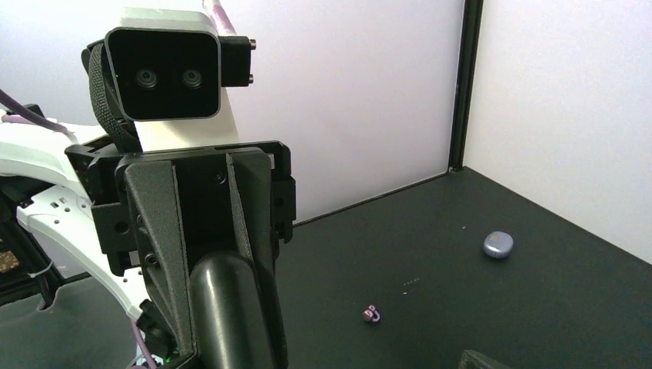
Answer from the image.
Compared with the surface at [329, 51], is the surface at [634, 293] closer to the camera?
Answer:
Yep
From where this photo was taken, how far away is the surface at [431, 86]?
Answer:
Approximately 837 millimetres
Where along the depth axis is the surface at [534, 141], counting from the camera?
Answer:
Approximately 725 millimetres
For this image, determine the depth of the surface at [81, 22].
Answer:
Approximately 535 millimetres
